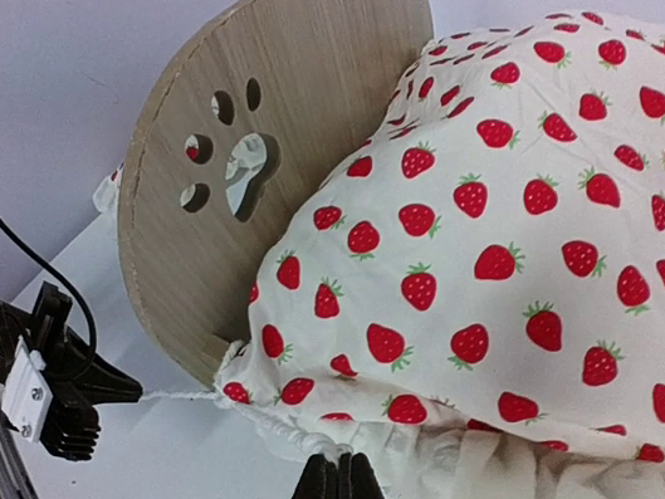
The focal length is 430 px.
> I'd like the distance from the camera to the spot at pixel (81,43).
(A) 454 millimetres
(B) 2188 millimetres
(C) 997 millimetres
(D) 4803 millimetres
A
> distance camera the spot at pixel (14,106)
(A) 421 millimetres
(B) 1143 millimetres
(C) 694 millimetres
A
> Quick one: the spot at pixel (122,484) or the spot at pixel (655,471), which is farther out from the camera?
(A) the spot at pixel (655,471)
(B) the spot at pixel (122,484)
B
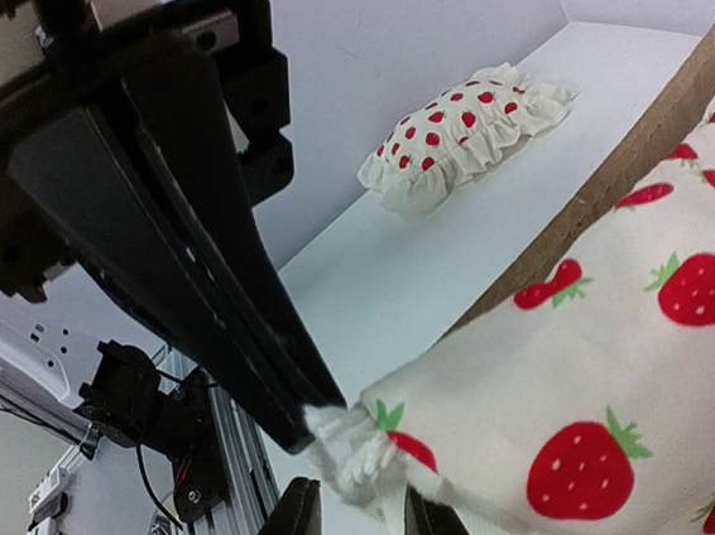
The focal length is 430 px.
> I'd like the distance from the camera to the spot at pixel (34,249).
(A) 44 millimetres
(B) 30 millimetres
(C) 91 millimetres
(D) 63 millimetres
C
> distance camera the spot at pixel (642,23)
(A) 962 millimetres
(B) 464 millimetres
B
> Quick one: the spot at pixel (154,165) or the spot at pixel (349,247), which is farther out from the camera?
(A) the spot at pixel (154,165)
(B) the spot at pixel (349,247)
B
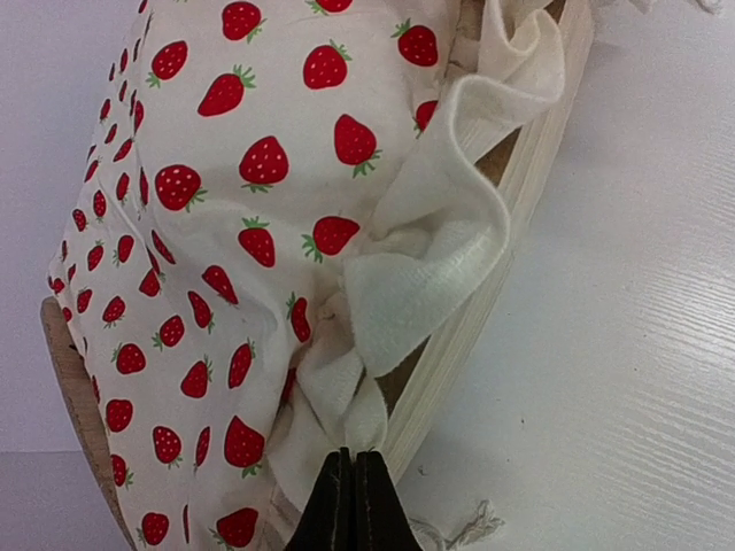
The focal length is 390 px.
> I'd like the distance from the camera to the spot at pixel (48,426).
(A) 424 millimetres
(B) 89 millimetres
(C) 150 millimetres
(D) 253 millimetres
A
> distance camera the spot at pixel (625,459)
(A) 164 millimetres
(B) 267 millimetres
A
> Quick one: the spot at pixel (178,359) or the spot at pixel (323,154), which is farther out from the camera?
(A) the spot at pixel (178,359)
(B) the spot at pixel (323,154)
A
